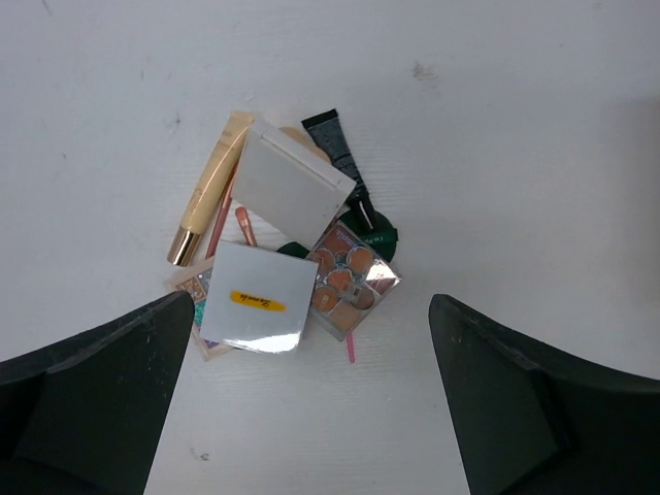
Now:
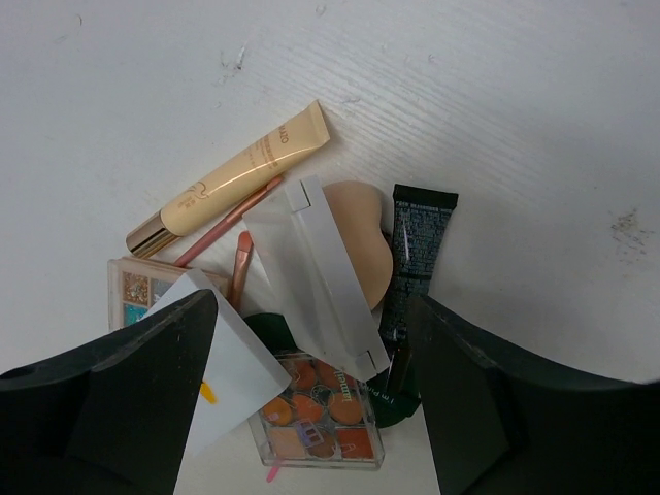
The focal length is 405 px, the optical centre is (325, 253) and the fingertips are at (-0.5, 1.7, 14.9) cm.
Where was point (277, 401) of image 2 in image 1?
[320, 288]
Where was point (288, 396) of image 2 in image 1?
[324, 280]
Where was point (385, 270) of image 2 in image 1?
[324, 159]
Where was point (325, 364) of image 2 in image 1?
[330, 236]
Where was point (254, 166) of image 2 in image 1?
[221, 158]
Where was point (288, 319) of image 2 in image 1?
[297, 239]
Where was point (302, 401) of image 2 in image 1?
[334, 275]
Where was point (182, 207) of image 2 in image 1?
[193, 210]
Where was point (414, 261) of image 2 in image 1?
[336, 149]
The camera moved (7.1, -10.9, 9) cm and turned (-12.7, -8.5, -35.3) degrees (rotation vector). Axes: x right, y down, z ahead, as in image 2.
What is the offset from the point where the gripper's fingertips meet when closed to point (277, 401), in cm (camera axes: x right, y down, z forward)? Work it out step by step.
In image 1: (320, 288)
Lens distortion: small
With the camera's turn undone = (320, 288) rotated by (12.7, 8.5, 35.3) degrees = (385, 212)
Parallax in y = 212 - 401 = -189 px
Pixels from centre = 212 - 253 = -41 px
Depth = (focal length × move down - pixels from centre × move ahead) / parallax = (405 × (-10.9) - (-41) × 9) / (-189) = (-4414.5 - (-369)) / (-189) = -4045.5 / (-189) = 21.4 cm
Right of the camera = (x - centre x) × depth / focal length = (277 - 325) × 21.4 / 405 = -2.5 cm
Down from the camera = (y - centre y) × depth / focal length = (401 - 253) × 21.4 / 405 = 7.8 cm
From the fingertips = (right, down, depth) - fingertips = (-2.5, 7.8, 21.4) - (-0.5, 1.7, 14.9) = (-2.0, 6.1, 6.5) cm
Between the fingers? no
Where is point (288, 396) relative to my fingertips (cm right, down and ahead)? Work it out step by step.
In image 1: (324, 280)
Lens distortion: small
With the camera's turn undone = (324, 280) rotated by (12.7, 8.5, 35.3) degrees = (393, 208)
Parallax in y = 208 - 396 = -188 px
Pixels from centre = 208 - 253 = -45 px
Depth = (focal length × move down - pixels from centre × move ahead) / parallax = (405 × (-10.9) - (-45) × 9) / (-188) = (-4414.5 - (-405)) / (-188) = -4009.5 / (-188) = 21.3 cm
Right of the camera = (x - centre x) × depth / focal length = (288 - 325) × 21.3 / 405 = -1.9 cm
Down from the camera = (y - centre y) × depth / focal length = (396 - 253) × 21.3 / 405 = 7.5 cm
From the fingertips = (right, down, depth) - fingertips = (-1.9, 7.5, 21.3) - (-0.5, 1.7, 14.9) = (-1.4, 5.8, 6.4) cm
Between the fingers? no
